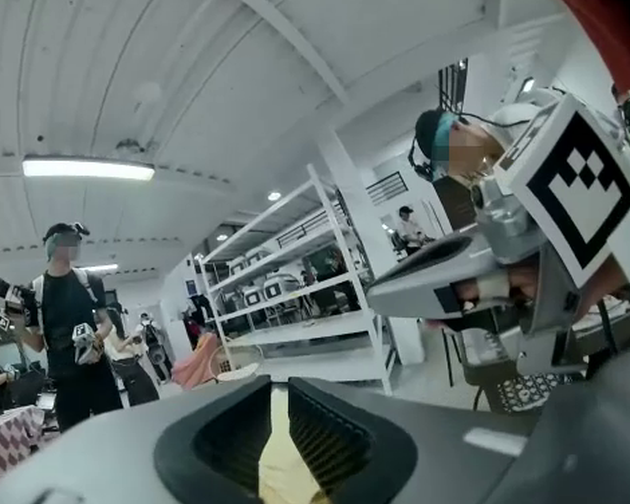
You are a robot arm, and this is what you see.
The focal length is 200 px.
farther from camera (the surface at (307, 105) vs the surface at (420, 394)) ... The surface at (307, 105)
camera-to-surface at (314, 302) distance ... 2.52 m
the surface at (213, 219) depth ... 3.54 m
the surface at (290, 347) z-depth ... 2.92 m
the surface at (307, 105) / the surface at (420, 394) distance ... 3.07 m
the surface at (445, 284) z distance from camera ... 0.11 m
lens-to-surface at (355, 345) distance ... 2.27 m
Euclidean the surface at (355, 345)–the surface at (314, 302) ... 0.74 m
